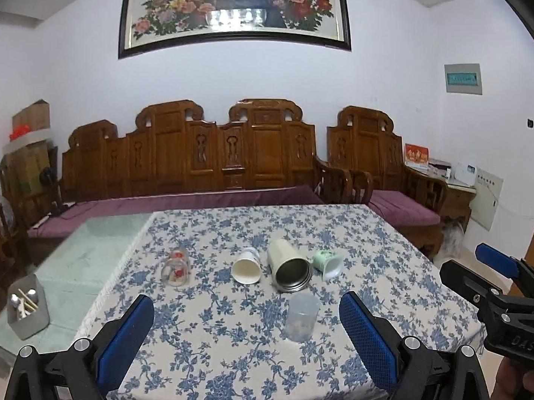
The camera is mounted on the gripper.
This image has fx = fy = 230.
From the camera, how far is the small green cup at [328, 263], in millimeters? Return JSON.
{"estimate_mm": 540}
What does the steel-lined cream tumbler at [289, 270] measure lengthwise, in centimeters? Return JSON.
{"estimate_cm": 12.6}
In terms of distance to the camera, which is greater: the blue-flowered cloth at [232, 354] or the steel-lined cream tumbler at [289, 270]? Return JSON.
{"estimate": "steel-lined cream tumbler"}
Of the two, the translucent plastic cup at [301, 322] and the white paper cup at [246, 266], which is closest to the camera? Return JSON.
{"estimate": "translucent plastic cup"}
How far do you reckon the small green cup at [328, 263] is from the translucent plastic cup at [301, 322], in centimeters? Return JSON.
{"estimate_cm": 21.9}
